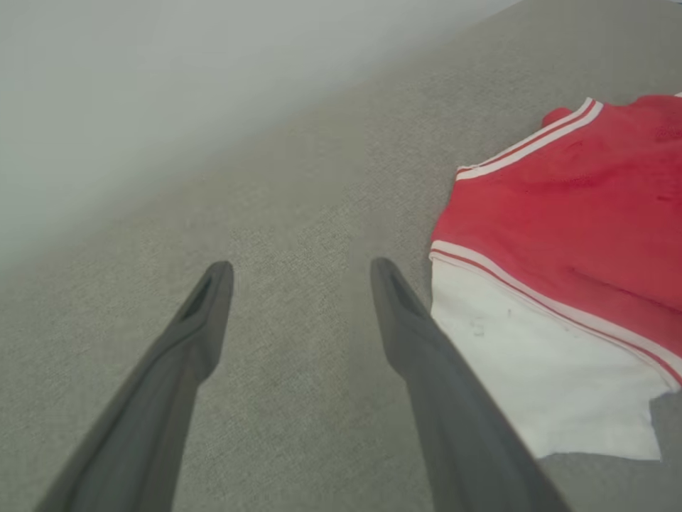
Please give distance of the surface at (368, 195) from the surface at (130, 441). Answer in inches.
approx. 10.4 inches
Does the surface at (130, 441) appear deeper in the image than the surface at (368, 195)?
no
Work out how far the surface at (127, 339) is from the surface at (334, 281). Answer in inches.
approx. 6.4 inches
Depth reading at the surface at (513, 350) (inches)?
approx. 8.8 inches
